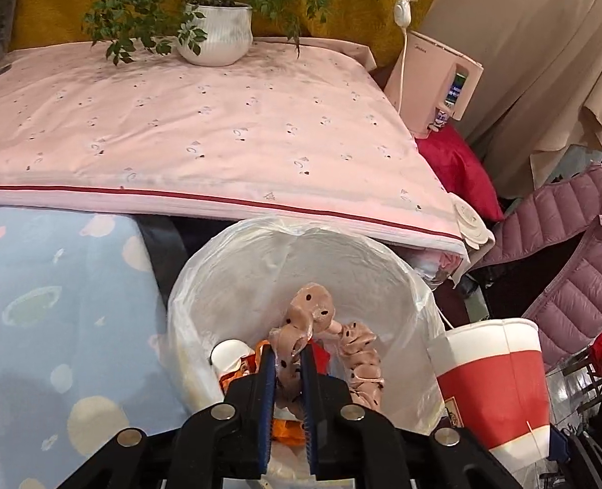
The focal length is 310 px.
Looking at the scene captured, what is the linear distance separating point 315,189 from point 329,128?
6.88 inches

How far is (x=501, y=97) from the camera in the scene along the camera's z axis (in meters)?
0.762

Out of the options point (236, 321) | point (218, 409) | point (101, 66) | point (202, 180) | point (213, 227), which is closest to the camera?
point (218, 409)

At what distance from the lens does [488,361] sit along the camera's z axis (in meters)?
0.131

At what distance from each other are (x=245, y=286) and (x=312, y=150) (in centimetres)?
19.3

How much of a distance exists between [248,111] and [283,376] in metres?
0.405

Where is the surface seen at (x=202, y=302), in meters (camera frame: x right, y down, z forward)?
(-0.087, 0.050, 0.258)

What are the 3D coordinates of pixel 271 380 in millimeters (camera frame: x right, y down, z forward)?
(-9, 43, 92)

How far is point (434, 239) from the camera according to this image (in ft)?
1.130

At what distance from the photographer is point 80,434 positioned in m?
0.146

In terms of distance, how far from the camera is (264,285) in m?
0.356

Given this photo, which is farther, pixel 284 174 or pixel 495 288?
pixel 495 288

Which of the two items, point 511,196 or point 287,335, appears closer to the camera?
point 287,335

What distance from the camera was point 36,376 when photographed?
15.9 cm

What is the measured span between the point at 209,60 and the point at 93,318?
532mm

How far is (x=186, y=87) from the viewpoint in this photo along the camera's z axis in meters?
0.444

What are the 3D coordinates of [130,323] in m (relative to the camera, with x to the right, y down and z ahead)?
(-0.138, 0.062, 0.215)

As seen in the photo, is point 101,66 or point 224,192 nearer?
point 224,192

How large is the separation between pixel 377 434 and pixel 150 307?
0.223 meters

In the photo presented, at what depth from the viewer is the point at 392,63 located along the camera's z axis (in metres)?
0.715

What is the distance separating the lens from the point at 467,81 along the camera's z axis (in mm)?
531

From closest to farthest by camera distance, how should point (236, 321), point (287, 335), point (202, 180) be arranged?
point (287, 335) → point (202, 180) → point (236, 321)

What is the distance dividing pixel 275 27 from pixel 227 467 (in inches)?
36.01
